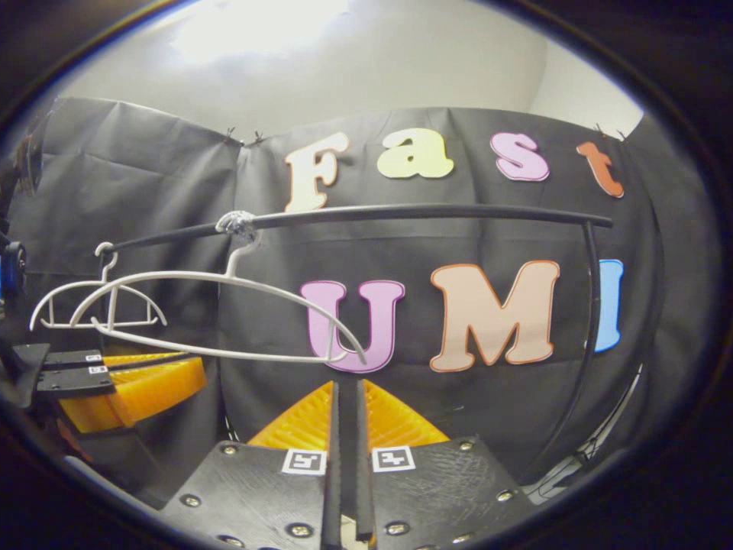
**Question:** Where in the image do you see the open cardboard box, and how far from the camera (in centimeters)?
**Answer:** I can't spot any open cardboard box.

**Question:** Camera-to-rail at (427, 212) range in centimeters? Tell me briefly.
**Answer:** Depth: 25.1cm.

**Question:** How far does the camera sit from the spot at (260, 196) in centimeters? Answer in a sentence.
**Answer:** Its depth is about 78.2cm.

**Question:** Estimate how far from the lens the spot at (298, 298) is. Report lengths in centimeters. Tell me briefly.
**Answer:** Looks like 27.8cm.

